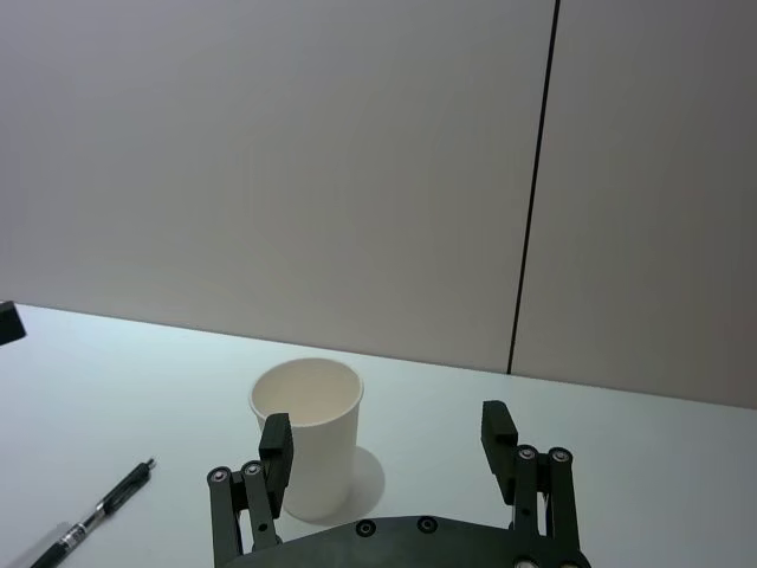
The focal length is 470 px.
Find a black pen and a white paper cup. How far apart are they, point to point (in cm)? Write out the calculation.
Black pen: at (137, 478), depth ≈ 42.6 cm
White paper cup: at (319, 391), depth ≈ 41.1 cm
Difference in the image plane ≈ 19.0 cm
Depth difference = 42.6 − 41.1 = 1.5 cm
Straight-line distance = √(difference in the image plane² + depth difference²) = √(19.0² + 1.5²) = 19.1 cm
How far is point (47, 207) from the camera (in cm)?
65.1
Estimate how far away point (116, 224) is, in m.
0.628
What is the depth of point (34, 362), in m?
0.592
